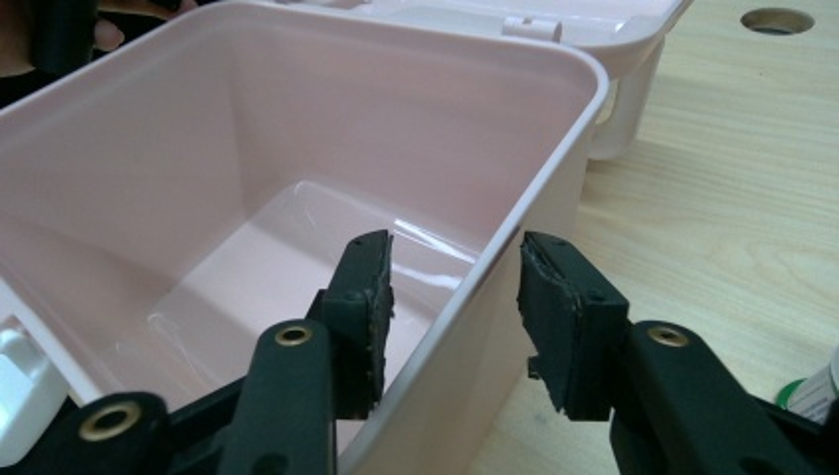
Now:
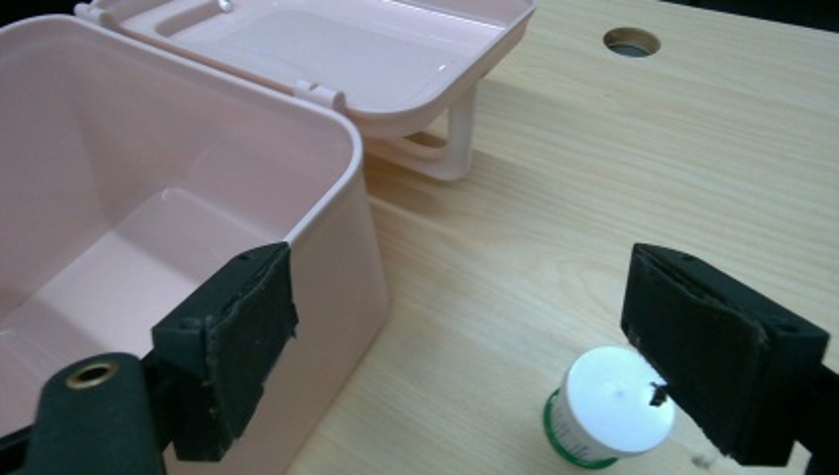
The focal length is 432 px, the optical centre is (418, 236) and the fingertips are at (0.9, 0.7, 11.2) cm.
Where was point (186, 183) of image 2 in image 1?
[321, 174]
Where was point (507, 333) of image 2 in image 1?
[701, 320]
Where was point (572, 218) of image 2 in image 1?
[752, 199]
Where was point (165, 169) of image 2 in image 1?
[301, 160]
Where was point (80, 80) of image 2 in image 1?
[238, 66]
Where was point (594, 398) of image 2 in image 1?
out of view
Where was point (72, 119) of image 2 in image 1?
[226, 106]
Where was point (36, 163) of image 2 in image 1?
[194, 148]
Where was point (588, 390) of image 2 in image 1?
out of view
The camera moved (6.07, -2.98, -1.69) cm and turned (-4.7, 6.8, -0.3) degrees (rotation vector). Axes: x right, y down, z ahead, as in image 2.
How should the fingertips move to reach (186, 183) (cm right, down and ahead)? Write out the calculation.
Same point in image 1: (321, 174)
Lens distortion: small
Without the rotation = (321, 174) rotated by (4.7, -6.8, 0.3) degrees = (264, 134)
Parallax in x = 264 - 186 = 78 px
Pixels from centre = 264 - 418 = -154 px
Depth = (focal length · move right - pixels from centre · move ahead) / parallax = (432 · 6.07 - (-154) · (-1.69)) / 78 = (2622.24 - 260.26) / 78 = 2361.98 / 78 = 30.3 cm
Right of the camera ≈ -16.4 cm
Down from the camera ≈ -3.8 cm
Offset = (right, down, depth) - fingertips = (-16.4, -3.8, 30.3) - (0.9, 0.7, 11.2) = (-17.3, -4.5, 19.1) cm
Would closing now pinch that exact spot? no
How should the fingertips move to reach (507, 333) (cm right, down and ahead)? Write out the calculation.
Same point in image 1: (701, 320)
Lens distortion: small
Without the rotation = (701, 320) rotated by (4.7, -6.8, 0.3) degrees = (630, 281)
Parallax in x = 630 - 507 = 123 px
Pixels from centre = 630 - 418 = 212 px
Depth = (focal length · move right - pixels from centre · move ahead) / parallax = (432 · 6.07 - 212 · (-1.69)) / 123 = (2622.24 - (-358.28)) / 123 = 2980.52 / 123 = 24.2 cm
Right of the camera = (x - centre x) · depth / focal length = (507 - 418) · 24.2 / 432 = 5.0 cm
Down from the camera = (y - centre y) · depth / focal length = (333 - 236) · 24.2 / 432 = 5.4 cm
Offset = (right, down, depth) - fingertips = (5.0, 5.4, 24.2) - (0.9, 0.7, 11.2) = (4.1, 4.7, 13.0) cm
Would closing now pinch that exact spot? no
